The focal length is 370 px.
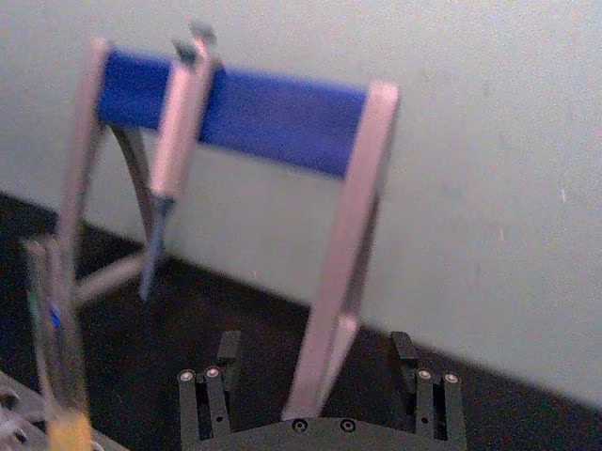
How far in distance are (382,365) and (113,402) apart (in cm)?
25.8

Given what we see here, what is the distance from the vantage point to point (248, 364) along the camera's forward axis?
370 mm

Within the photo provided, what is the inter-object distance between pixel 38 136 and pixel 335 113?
541 mm

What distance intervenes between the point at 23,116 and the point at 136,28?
27.6cm

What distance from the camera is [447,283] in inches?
15.86

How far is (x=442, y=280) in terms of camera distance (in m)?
0.404

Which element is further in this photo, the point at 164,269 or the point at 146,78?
the point at 164,269

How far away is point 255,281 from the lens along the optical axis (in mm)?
505

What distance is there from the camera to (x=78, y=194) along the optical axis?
0.367 metres

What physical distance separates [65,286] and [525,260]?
15.26 inches

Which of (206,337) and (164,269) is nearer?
(206,337)

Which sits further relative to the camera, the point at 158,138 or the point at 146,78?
the point at 158,138

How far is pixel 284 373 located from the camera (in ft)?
1.196

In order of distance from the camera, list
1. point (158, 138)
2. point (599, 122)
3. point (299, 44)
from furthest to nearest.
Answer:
1. point (158, 138)
2. point (299, 44)
3. point (599, 122)

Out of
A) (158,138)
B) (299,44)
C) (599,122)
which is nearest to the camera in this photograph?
(599,122)

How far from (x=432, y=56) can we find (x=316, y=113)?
14.5 cm

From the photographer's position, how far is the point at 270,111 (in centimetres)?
29.5

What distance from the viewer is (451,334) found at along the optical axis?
41.6cm

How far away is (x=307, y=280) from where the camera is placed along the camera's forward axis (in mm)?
473

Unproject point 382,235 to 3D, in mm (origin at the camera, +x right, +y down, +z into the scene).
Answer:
(93, 11, 414)

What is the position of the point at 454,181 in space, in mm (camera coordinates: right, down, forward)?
(156, -44, 369)

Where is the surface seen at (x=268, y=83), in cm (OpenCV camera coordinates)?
(-2.4, -11.4, 29.5)

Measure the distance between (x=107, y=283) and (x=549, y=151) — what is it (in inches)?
19.09
